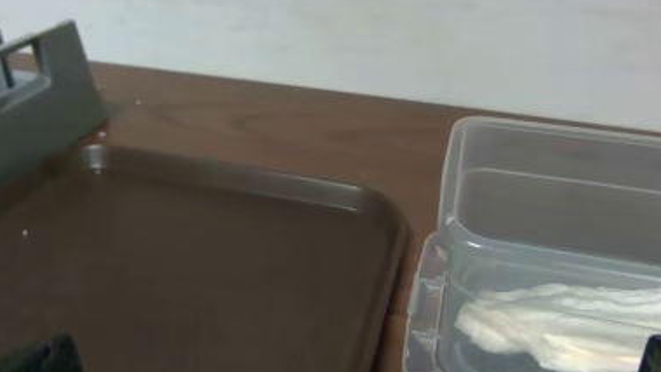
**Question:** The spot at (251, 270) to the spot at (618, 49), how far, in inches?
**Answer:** 16.5 inches

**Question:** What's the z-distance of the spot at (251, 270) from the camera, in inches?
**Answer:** 14.5 inches

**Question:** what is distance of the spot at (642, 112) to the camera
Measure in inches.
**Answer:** 22.1 inches

